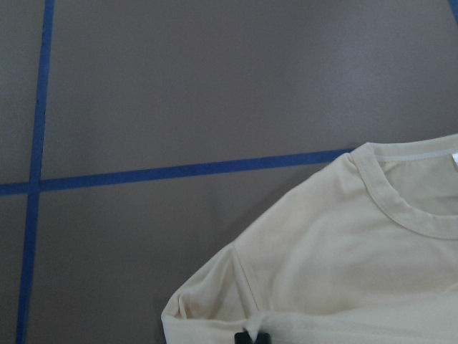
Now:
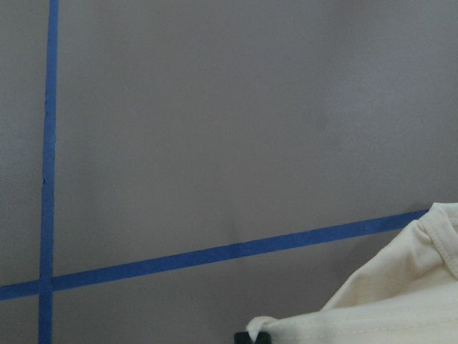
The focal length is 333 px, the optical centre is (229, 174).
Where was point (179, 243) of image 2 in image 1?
[150, 160]
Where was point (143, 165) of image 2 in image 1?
[124, 94]
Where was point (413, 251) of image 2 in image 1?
[341, 177]
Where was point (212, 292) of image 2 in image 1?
[173, 200]
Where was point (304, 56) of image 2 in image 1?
[275, 12]
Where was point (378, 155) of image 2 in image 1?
[326, 101]
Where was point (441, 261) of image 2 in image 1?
[364, 187]
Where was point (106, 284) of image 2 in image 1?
[85, 189]
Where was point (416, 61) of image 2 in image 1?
[371, 24]
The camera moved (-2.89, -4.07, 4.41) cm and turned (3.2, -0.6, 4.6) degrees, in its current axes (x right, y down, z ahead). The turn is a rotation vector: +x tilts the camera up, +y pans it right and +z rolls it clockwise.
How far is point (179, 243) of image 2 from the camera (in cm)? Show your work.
Same point in image 1: (150, 160)
Lens distortion: small
With the camera's turn undone = (150, 160) rotated by (-3.2, 0.6, -4.6) degrees = (154, 185)
Disparity in y = 185 - 243 = -58 px
Pixels from centre = 185 - 174 = 11 px
Depth = (focal length * move down - pixels from centre * move ahead) / disparity = (333 * (-4.07) - 11 * 4.41) / (-58) = (-1355.31 - 48.51) / (-58) = -1403.82 / (-58) = 24.2 cm
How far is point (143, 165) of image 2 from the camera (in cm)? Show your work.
Same point in image 1: (124, 94)
Lens distortion: small
With the camera's turn undone = (124, 94) rotated by (-3.2, 0.6, -4.6) degrees = (124, 122)
Disparity in y = 122 - 165 = -43 px
Pixels from centre = 122 - 174 = -52 px
Depth = (focal length * move down - pixels from centre * move ahead) / disparity = (333 * (-4.07) - (-52) * 4.41) / (-43) = (-1355.31 - (-229.32)) / (-43) = -1125.99 / (-43) = 26.2 cm
